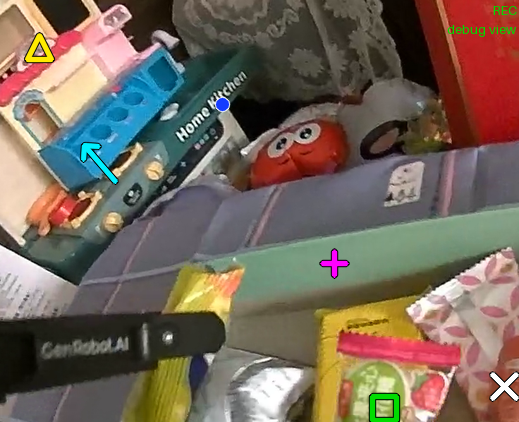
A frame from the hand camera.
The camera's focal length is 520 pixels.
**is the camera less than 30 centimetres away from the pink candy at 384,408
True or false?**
True.

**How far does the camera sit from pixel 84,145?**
Roughly 83.0 centimetres.

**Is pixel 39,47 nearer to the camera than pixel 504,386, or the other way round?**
Pixel 504,386.

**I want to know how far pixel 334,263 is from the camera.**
Roughly 28.9 centimetres.

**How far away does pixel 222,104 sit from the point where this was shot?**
Roughly 92.4 centimetres.

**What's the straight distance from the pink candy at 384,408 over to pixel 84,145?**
Roughly 78.6 centimetres.

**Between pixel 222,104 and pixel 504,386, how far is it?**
Roughly 79.5 centimetres.

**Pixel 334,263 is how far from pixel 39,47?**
Roughly 77.2 centimetres.

